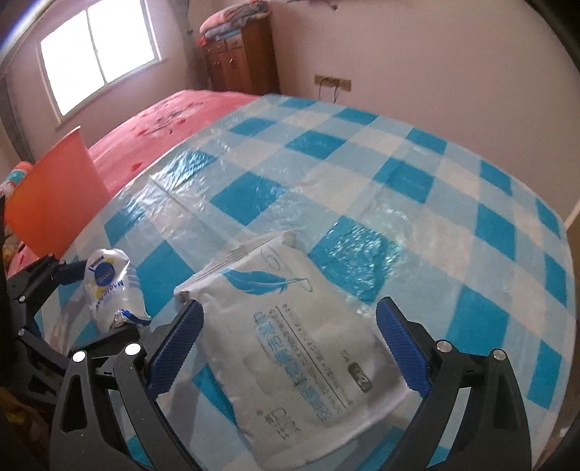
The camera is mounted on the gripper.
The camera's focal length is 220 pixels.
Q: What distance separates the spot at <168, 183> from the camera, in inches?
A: About 9.3 in.
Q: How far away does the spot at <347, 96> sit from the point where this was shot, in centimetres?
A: Approximately 133.9 cm.
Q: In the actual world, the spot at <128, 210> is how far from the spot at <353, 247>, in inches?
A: Just about 10.1 in.
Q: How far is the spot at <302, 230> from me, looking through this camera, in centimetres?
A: Roughly 17.4 cm.
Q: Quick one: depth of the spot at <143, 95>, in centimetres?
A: About 175.1 cm from the camera.
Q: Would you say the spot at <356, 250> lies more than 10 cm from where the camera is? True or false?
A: True
